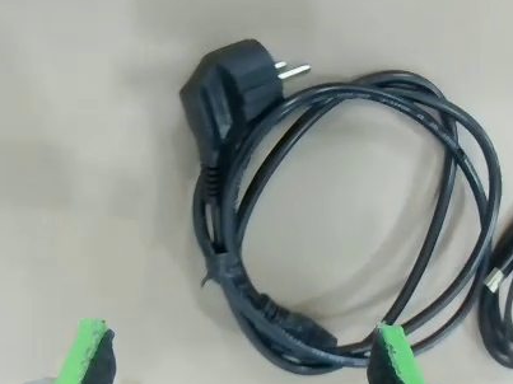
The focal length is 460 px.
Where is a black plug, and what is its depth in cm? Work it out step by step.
Position in the image: (234, 87)
Edges: (191, 76), (250, 121)
Span in pixels = √((250 - 191)² + (121 - 76)²) = 74 px
Real span ≈ 3.0 cm
Distance = focal length · real span / span in pixels = 460 · 3.0 / 74 = 18.6 cm
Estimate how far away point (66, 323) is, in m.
0.226
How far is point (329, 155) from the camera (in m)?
0.226
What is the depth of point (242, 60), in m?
0.172
